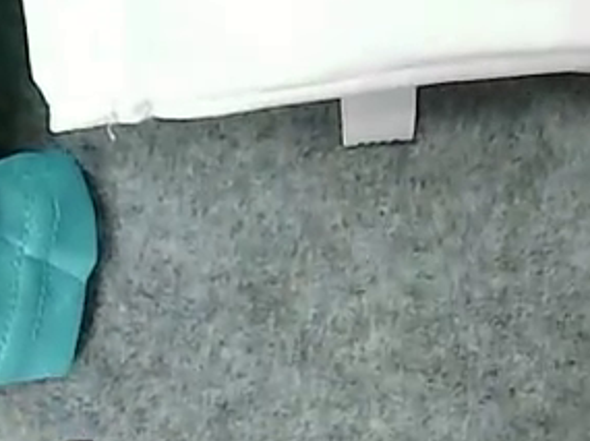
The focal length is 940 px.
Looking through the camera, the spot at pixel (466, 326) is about 0.208 m away.
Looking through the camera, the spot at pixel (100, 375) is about 0.200 m away.
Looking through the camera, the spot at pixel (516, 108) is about 0.200 m away.
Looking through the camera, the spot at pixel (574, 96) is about 0.201 m away.
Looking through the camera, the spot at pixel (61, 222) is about 0.178 m away.
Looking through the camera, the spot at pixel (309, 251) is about 0.200 m away.
